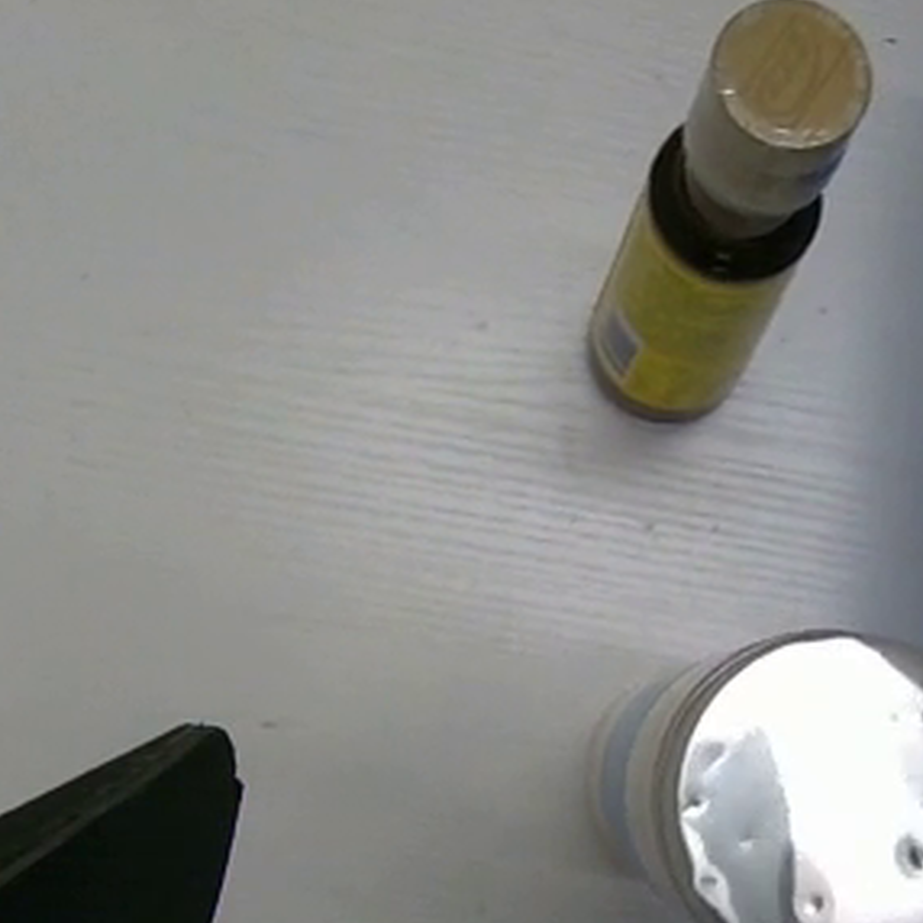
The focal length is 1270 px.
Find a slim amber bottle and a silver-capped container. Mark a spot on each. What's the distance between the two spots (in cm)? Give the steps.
Slim amber bottle: at (724, 221), depth ~ 24.0 cm
Silver-capped container: at (766, 776), depth ~ 20.1 cm
Gap across the image ~ 10.0 cm
Depth gap = 24.0 - 20.1 = 3.9 cm
Distance = sqrt(gap across the image**2 + depth gap**2) = sqrt(10.0**2 + 3.9**2) = 10.7 cm
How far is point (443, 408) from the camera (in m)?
0.35
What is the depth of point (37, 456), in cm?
33.9
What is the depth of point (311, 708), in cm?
34.1
